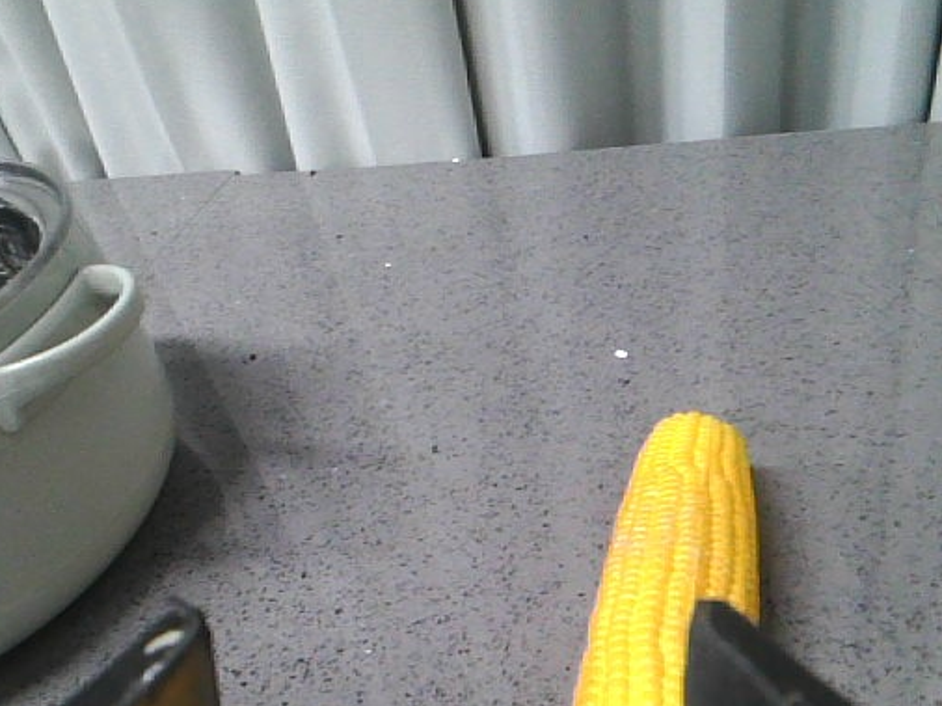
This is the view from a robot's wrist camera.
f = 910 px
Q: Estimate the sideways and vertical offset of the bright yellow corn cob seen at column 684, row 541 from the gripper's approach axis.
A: right by 7.7 centimetres / down by 6.7 centimetres
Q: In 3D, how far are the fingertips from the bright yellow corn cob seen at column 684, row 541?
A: 18.8 centimetres
